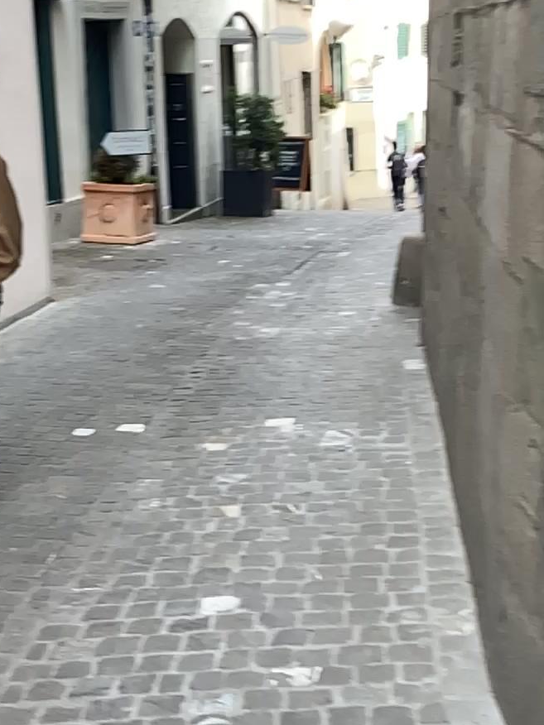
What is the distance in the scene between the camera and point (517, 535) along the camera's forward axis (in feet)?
9.02

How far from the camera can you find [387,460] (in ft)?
16.2

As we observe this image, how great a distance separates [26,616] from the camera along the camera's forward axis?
12.1ft

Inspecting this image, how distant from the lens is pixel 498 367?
287 cm

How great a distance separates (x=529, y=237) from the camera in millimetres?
2696

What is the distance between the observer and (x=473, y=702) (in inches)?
121

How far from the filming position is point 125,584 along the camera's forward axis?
12.7 feet
